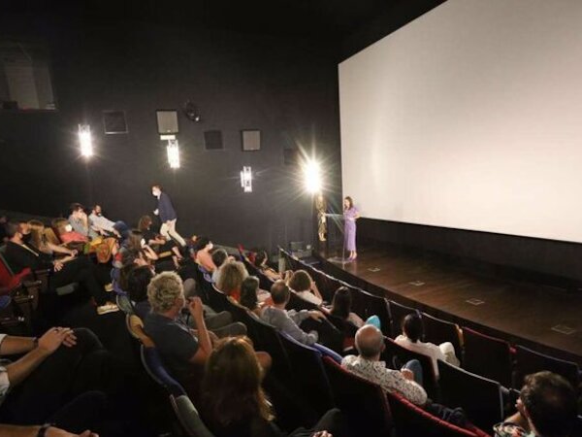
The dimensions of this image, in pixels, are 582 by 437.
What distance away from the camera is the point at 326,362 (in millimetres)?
1955

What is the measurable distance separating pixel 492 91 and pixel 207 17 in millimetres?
5530

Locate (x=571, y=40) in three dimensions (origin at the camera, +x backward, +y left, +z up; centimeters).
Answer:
(-454, -340, 217)

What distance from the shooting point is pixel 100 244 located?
17.8 feet

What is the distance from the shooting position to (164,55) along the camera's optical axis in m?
7.53

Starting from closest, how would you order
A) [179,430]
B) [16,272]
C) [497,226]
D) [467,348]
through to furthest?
[179,430], [467,348], [16,272], [497,226]

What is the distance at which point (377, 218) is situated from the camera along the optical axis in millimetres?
8075

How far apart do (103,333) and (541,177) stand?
5777 mm

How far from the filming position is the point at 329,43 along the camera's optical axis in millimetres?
9087

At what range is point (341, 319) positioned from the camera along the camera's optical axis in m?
3.12

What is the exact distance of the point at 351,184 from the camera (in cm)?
885

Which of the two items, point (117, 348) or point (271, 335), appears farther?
point (117, 348)

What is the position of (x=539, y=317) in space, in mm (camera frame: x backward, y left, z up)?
(-4178, -2790, -1108)

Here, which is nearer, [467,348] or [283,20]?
[467,348]

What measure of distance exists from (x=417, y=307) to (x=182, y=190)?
542 cm

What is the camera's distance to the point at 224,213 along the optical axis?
8.40 m

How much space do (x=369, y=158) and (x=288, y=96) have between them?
8.45 ft

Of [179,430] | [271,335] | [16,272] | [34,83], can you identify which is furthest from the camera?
[34,83]

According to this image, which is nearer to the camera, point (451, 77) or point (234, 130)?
point (451, 77)

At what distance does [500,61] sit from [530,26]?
0.53m

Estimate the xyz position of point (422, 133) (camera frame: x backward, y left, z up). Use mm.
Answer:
(-6767, -2423, 1575)

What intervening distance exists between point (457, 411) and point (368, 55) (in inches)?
300

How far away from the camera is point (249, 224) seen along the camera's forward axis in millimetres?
8685
